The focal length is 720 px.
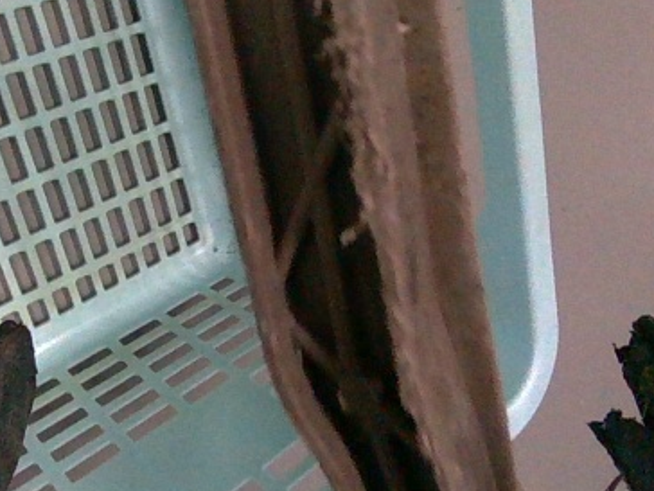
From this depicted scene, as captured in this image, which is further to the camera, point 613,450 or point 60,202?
point 60,202

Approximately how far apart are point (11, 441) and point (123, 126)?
289mm

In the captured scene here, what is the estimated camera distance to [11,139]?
326 mm

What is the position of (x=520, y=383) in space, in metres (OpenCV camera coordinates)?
(0.079, 0.057, 0.311)

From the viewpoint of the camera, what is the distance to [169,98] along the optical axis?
371 millimetres

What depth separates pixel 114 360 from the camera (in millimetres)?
351

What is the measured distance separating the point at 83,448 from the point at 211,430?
55mm

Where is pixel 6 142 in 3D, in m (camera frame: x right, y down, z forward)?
(-0.152, -0.048, 0.325)

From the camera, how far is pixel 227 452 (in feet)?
0.968

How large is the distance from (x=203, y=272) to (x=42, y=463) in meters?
0.139

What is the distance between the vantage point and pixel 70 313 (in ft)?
1.181

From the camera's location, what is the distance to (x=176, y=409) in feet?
1.044

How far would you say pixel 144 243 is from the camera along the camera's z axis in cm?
38.2

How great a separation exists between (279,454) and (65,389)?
11.6cm

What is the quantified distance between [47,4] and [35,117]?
0.054m

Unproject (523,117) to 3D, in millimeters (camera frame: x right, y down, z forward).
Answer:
(72, -47, 269)

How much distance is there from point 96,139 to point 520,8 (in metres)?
0.211

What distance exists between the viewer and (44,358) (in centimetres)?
35.0

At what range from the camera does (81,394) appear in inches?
13.07
